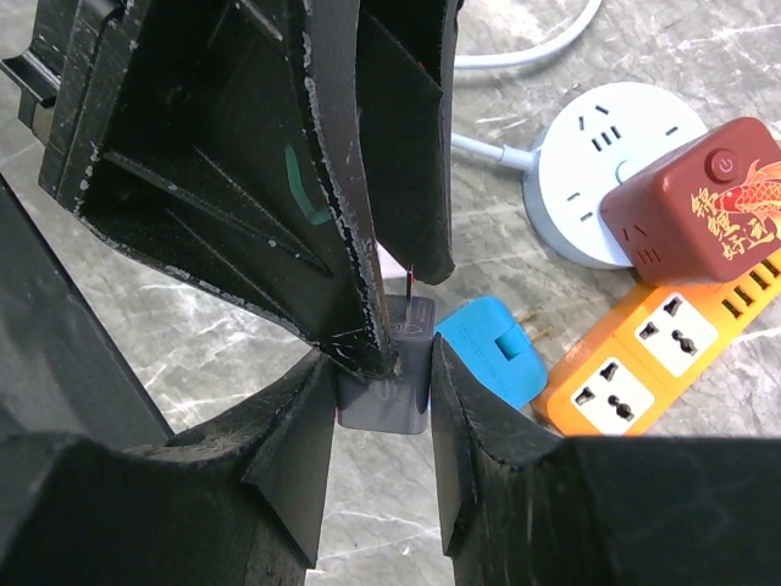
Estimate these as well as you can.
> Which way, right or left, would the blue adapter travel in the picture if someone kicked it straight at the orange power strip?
Right
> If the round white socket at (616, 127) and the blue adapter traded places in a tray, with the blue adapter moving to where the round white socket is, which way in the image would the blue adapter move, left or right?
Right
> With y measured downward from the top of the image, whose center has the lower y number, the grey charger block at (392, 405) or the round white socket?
The round white socket
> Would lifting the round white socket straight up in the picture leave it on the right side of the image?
Yes
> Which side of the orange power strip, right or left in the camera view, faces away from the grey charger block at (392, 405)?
Right
